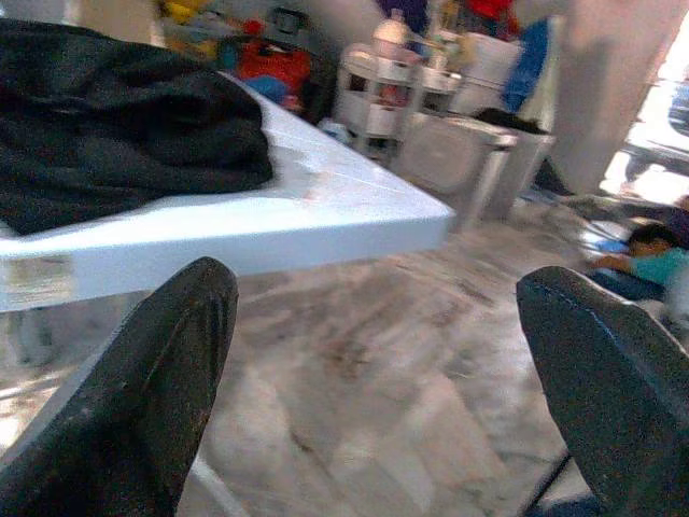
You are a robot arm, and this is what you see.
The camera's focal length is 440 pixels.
> Depth-wise, pixel (292, 241) or pixel (57, 264): which comes first?
pixel (57, 264)
> need distance pixel (85, 93) to pixel (187, 109)
7.9 centimetres
> Where along the depth axis is pixel (85, 93), counting from the camera?
34.0 centimetres
